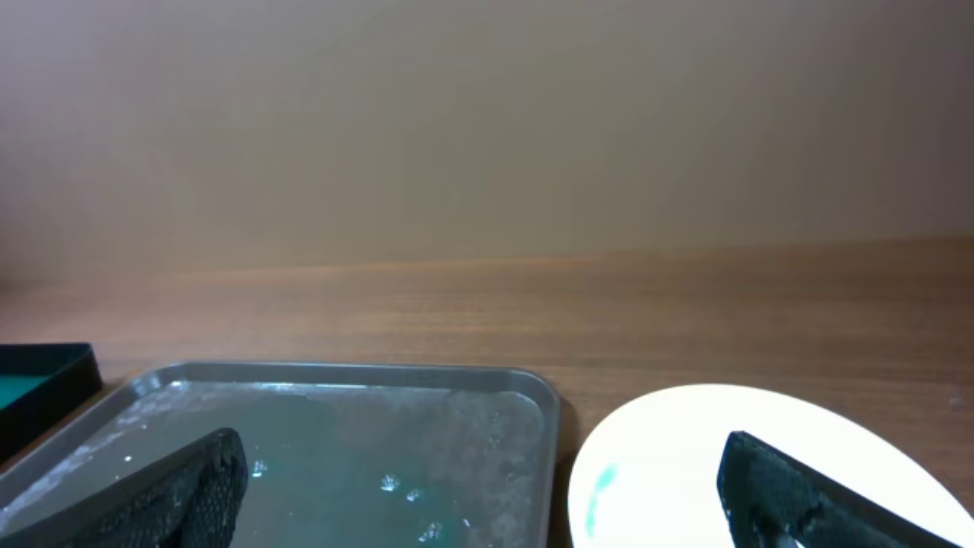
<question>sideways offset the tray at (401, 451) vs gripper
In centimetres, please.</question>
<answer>left by 5.9 cm</answer>
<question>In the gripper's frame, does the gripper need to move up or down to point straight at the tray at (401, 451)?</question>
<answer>down</answer>
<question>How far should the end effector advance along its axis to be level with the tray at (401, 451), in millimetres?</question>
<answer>193 mm</answer>
